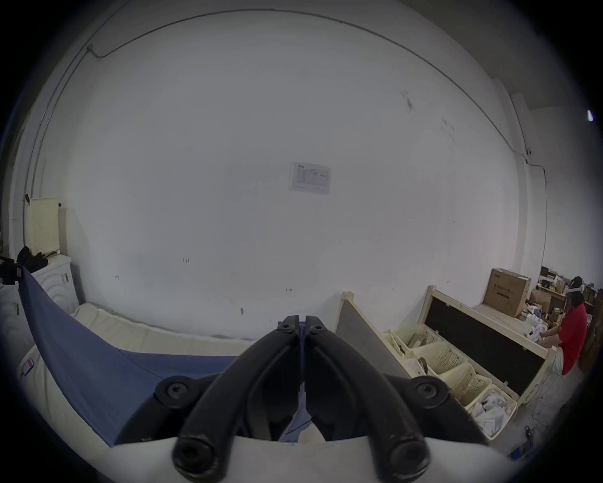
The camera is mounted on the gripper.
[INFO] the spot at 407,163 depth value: 104 cm.
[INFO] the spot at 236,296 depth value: 97 cm.
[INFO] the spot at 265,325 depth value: 103 cm.
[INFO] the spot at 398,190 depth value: 105 cm.
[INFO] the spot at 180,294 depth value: 90 cm.
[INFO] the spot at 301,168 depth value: 93 cm.
